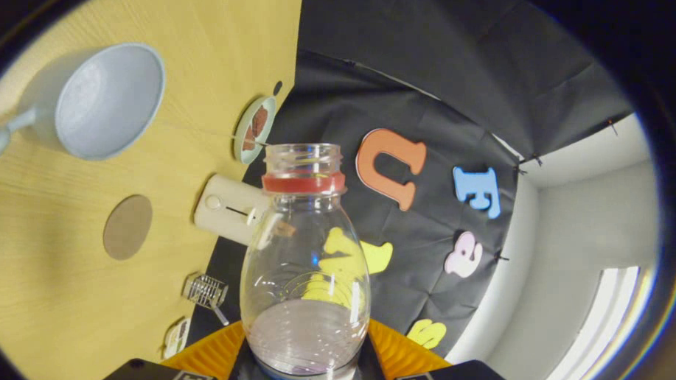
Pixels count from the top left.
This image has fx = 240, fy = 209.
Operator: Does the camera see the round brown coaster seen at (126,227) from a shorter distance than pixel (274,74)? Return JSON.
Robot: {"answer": true}
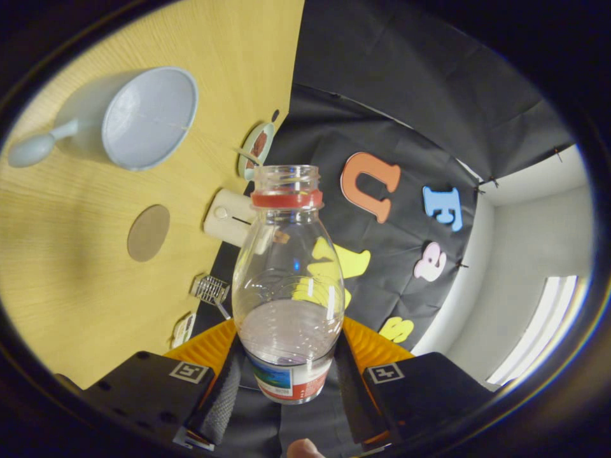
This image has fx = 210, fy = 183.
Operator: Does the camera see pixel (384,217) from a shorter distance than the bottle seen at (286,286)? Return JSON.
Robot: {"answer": false}
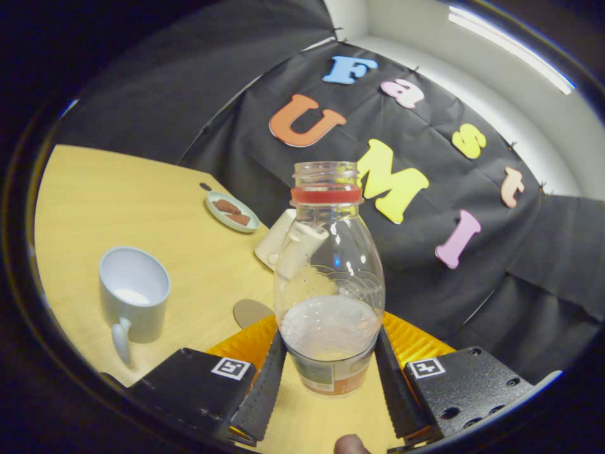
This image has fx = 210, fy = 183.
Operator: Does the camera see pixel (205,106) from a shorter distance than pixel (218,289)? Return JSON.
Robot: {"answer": false}
